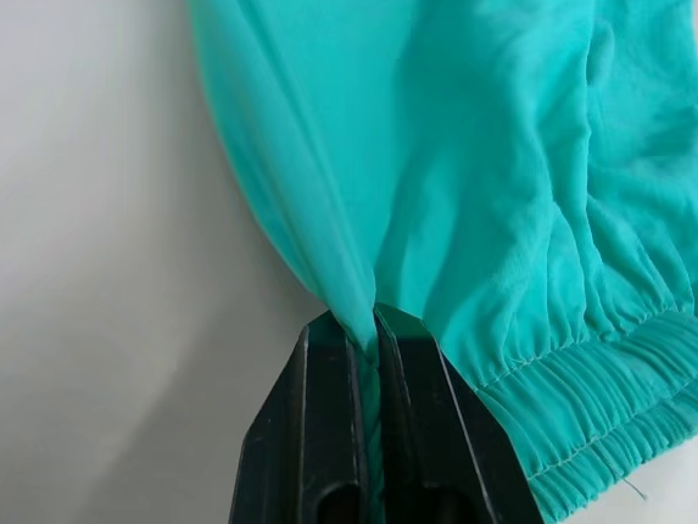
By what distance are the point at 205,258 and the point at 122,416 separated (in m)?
0.038

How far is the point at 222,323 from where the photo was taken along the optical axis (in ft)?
0.351

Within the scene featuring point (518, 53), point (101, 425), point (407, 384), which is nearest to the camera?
point (407, 384)

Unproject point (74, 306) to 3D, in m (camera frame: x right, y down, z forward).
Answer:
(-0.059, 0.010, 0.101)

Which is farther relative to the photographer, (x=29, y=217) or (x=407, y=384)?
(x=29, y=217)

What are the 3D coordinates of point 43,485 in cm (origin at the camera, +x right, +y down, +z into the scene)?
(-5.7, 4.2, 8.6)

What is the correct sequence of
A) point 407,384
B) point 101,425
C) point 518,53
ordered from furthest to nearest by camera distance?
point 518,53 → point 101,425 → point 407,384

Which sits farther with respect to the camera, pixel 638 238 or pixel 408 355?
pixel 638 238

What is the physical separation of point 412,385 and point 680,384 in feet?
0.309

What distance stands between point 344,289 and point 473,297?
0.035 meters

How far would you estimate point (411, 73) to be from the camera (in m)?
0.134

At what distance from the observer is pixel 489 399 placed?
0.332 ft

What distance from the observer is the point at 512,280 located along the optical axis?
4.29 inches

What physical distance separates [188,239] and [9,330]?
41mm

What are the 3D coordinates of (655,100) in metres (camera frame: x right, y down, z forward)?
(0.140, -0.074, 0.221)

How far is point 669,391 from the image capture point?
120 millimetres

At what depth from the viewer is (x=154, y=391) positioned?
9.8 cm

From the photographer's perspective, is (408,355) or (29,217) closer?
(408,355)

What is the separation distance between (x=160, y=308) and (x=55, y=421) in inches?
1.17

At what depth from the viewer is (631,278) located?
0.489 feet

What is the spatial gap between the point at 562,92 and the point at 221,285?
134mm

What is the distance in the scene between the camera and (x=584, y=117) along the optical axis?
16.7 cm

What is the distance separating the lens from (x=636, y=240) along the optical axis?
16.0 cm
